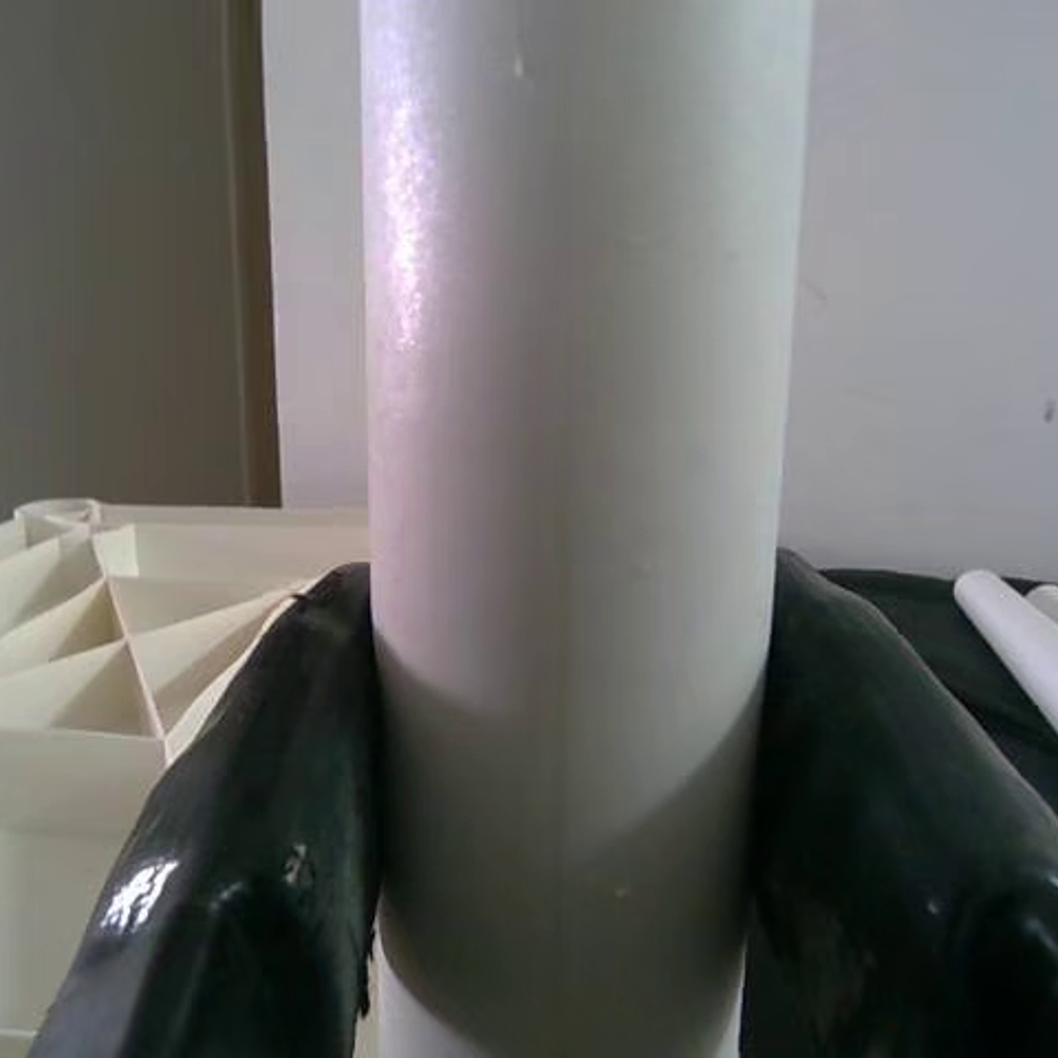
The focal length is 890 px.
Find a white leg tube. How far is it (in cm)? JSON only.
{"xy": [585, 164], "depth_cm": 6.1}
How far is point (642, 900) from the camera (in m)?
0.070
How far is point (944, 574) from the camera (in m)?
0.586
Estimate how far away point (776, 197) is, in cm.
6.6
